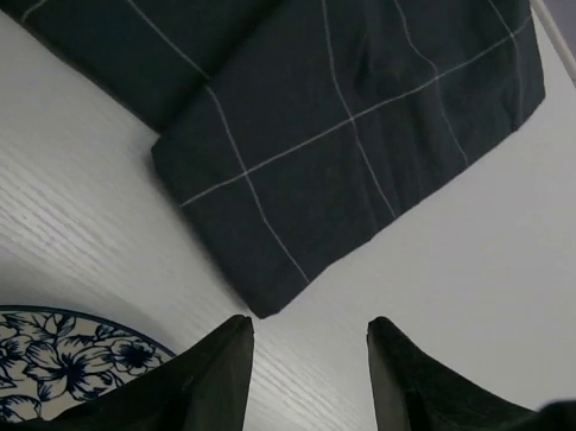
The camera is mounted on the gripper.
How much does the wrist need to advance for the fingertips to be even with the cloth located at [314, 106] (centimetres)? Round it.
17 cm
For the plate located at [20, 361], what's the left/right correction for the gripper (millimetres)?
127 mm to the left
